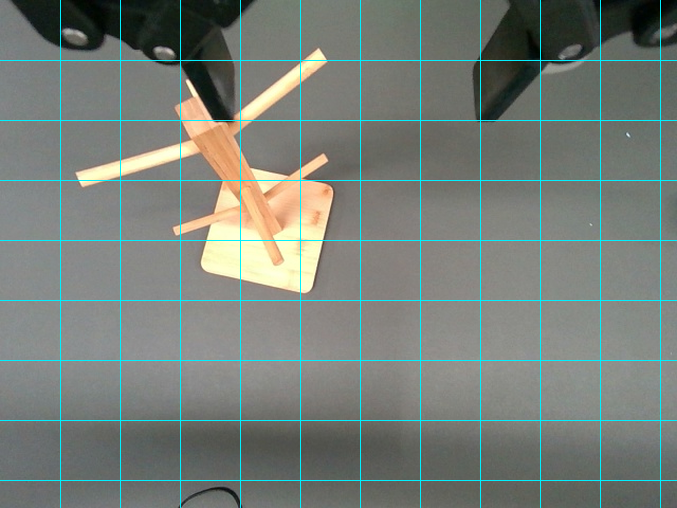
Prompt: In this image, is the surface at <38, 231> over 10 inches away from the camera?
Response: Yep

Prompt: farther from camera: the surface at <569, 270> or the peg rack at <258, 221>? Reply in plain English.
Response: When the surface at <569, 270> and the peg rack at <258, 221> are compared by camera distance, the farther is the surface at <569, 270>.

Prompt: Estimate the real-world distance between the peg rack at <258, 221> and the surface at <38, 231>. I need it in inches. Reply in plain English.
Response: Taking depth into account, the peg rack at <258, 221> and the surface at <38, 231> are 17.4 inches apart.

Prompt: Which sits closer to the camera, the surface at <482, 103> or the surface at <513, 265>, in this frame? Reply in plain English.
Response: Measured from the camera, the closer of the surface at <482, 103> and the surface at <513, 265> is the surface at <482, 103>.

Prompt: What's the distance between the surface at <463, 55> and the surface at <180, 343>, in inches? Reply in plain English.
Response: The real-world distance between the surface at <463, 55> and the surface at <180, 343> is approximately 24.0 inches.

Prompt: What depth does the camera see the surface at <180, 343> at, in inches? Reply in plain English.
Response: From where the picture was taken, the surface at <180, 343> is about 22.5 inches away.

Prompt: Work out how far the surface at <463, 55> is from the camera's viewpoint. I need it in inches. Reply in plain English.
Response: Looking through the camera, the surface at <463, 55> is about 25.1 inches away.

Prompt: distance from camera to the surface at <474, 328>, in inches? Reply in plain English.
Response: Measured from the camera, the surface at <474, 328> is 22.7 inches away.

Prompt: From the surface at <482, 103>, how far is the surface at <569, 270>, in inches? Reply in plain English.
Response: The distance of the surface at <482, 103> from the surface at <569, 270> is about 21.2 inches.

